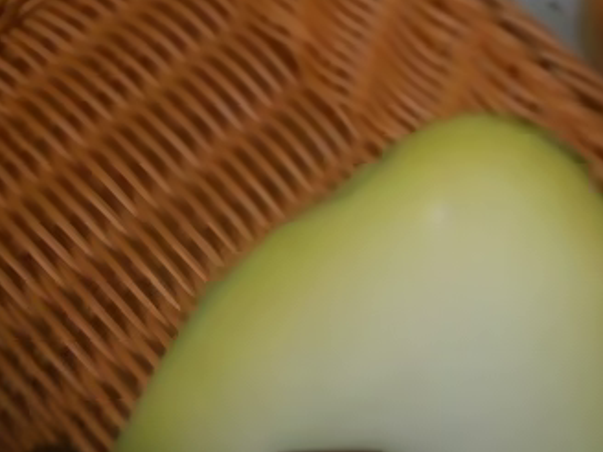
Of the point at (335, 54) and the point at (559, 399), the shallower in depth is the point at (559, 399).
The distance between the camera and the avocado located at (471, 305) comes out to 10cm.
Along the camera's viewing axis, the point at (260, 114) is 30cm out.
